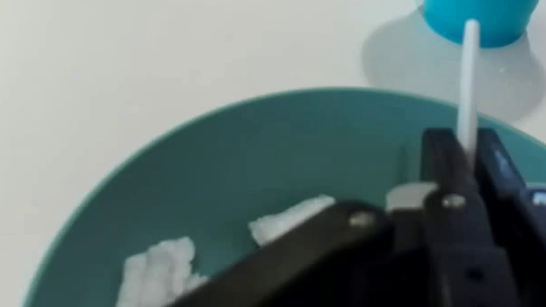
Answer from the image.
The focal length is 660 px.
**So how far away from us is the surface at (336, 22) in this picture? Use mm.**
roughly 383 mm

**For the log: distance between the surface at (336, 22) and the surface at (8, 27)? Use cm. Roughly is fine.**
roughly 18 cm

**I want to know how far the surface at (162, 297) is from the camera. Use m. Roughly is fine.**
roughly 0.21 m

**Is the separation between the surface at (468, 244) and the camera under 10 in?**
yes

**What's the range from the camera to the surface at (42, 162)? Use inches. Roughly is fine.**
roughly 12 in

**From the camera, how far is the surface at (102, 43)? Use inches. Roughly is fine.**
roughly 14 in

